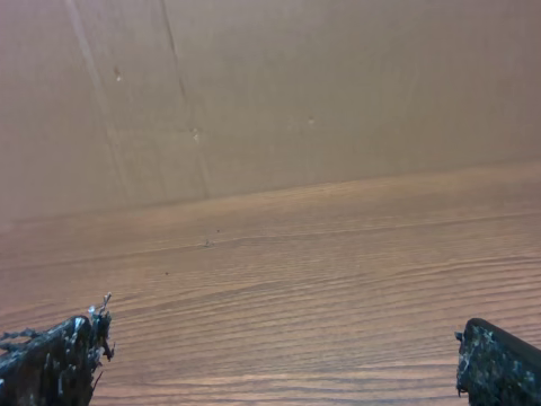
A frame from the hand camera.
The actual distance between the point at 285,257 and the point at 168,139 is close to 12.0 inches.
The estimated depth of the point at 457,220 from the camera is 18.0 inches.
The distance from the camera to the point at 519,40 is 20.2 inches.
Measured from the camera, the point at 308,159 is 24.2 inches away.
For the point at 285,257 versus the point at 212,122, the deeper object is the point at 212,122.
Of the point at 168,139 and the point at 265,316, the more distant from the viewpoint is the point at 168,139.
